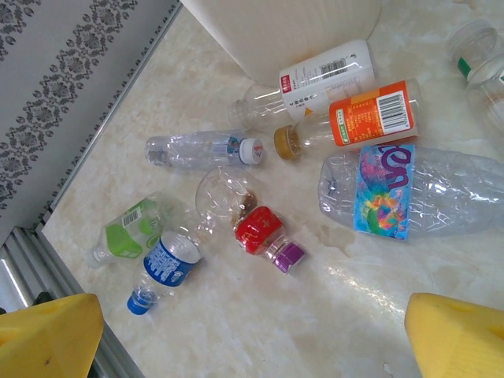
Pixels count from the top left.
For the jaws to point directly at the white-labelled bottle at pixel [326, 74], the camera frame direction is up.
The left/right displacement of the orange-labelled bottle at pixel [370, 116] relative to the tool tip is 11.6 cm right.
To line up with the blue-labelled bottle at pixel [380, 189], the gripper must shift right.
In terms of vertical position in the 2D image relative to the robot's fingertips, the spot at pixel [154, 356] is further down.
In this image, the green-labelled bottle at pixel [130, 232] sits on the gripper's left.
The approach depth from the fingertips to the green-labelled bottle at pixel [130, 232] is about 27.9 cm.
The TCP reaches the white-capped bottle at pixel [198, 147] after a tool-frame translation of 7.3 cm left, 5.7 cm down and 34.0 cm forward.
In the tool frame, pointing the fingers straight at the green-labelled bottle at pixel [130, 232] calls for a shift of 16.2 cm left and 15.5 cm down.
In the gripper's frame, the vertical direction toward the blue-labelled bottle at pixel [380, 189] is down.
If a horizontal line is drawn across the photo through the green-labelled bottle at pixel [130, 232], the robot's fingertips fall below it.
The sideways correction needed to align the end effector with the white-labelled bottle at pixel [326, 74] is 8.1 cm right.
